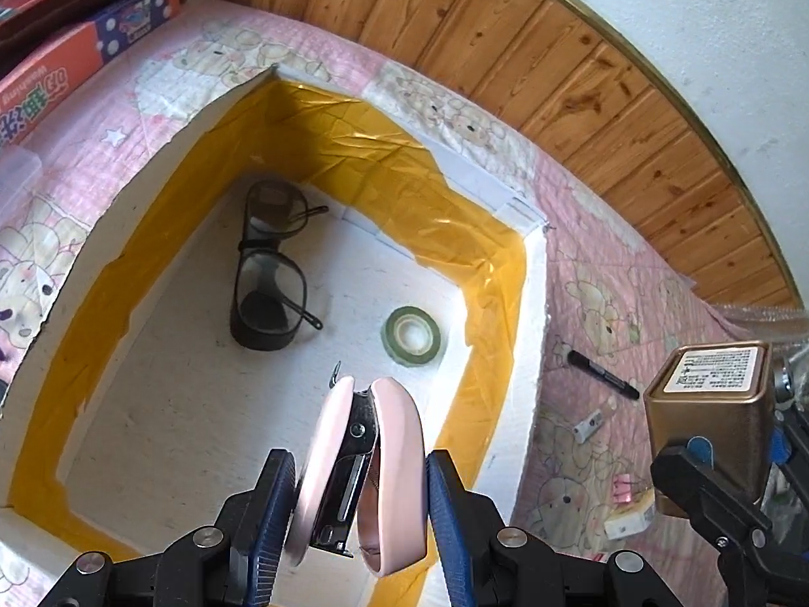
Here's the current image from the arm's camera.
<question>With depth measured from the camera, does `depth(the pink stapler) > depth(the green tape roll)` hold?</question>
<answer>No</answer>
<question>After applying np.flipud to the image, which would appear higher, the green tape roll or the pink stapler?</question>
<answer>The pink stapler</answer>
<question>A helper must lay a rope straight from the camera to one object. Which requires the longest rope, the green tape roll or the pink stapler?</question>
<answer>The green tape roll</answer>
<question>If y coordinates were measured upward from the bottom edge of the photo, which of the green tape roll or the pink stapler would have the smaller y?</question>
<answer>The pink stapler</answer>
